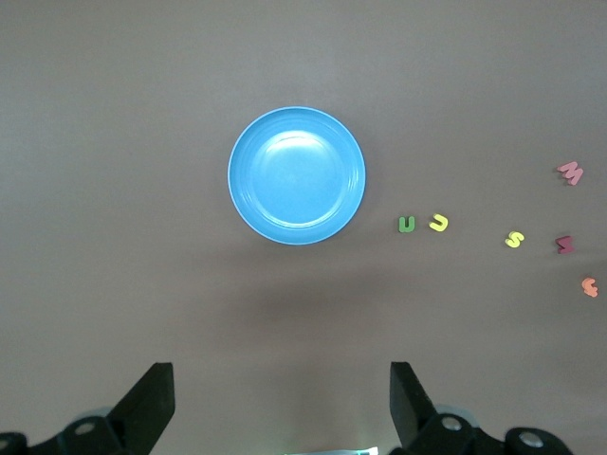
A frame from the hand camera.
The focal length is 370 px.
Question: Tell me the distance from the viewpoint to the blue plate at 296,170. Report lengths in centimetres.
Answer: 54cm or so.

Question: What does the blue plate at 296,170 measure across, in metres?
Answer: Somewhere near 0.20m.

